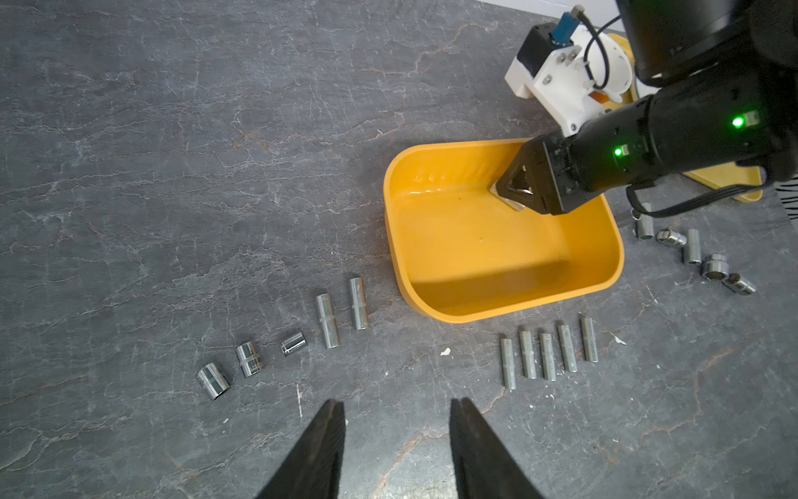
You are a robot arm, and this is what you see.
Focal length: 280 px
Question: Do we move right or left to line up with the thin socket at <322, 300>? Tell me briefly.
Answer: Left, as far as I can tell.

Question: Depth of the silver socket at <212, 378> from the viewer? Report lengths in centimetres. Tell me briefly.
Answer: The camera is 23.1 centimeters from the silver socket at <212, 378>.

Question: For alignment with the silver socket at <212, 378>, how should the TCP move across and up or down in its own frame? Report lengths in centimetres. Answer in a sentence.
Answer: The gripper should go 15.2 centimeters to the left and 10.4 centimeters down.

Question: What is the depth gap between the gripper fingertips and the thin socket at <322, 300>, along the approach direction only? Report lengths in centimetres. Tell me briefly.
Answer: Roughly 15.8 centimeters.

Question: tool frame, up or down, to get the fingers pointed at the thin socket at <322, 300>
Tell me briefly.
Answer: It's down.

